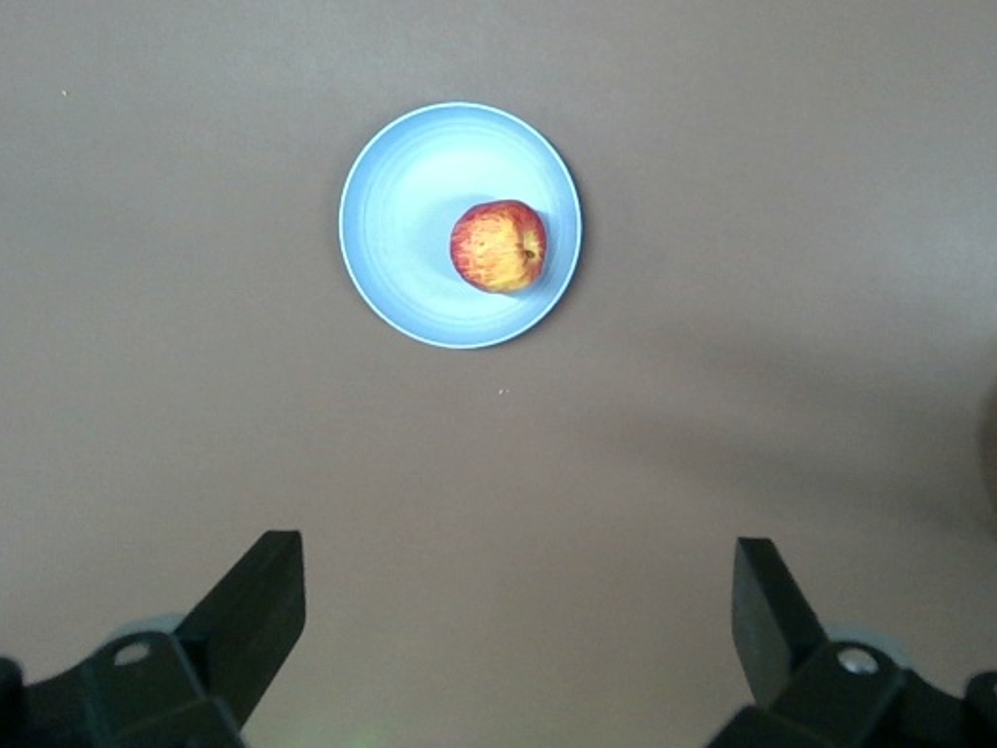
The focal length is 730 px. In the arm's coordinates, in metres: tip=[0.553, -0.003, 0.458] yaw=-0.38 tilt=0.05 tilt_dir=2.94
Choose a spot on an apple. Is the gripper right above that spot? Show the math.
Apple: pixel (500, 243)
Spot straight below the gripper: (581, 323)
Error right in the image ≈ -0.057 m
Error up in the image ≈ 0.070 m
Image right, in the arm's axes = (cos(yaw), sin(yaw)) = (cos(-0.38), sin(-0.38)) = (0.929, -0.371)
Image up, in the arm's axes = (-sin(yaw), cos(yaw)) = (0.371, 0.929)
Move = error right · image right + error up · image up = -0.057 · (0.929, -0.371) + 0.070 · (0.371, 0.929) = (-0.027, 0.086) m
New position = tip + move = (0.553, -0.003) + (-0.027, 0.086) = (0.526, 0.083) m
Distance to move = √((-0.027)² + 0.086²) = 0.090 m
Lined up (within 0.02 m)? 0.090 ≥ 0.02, so no
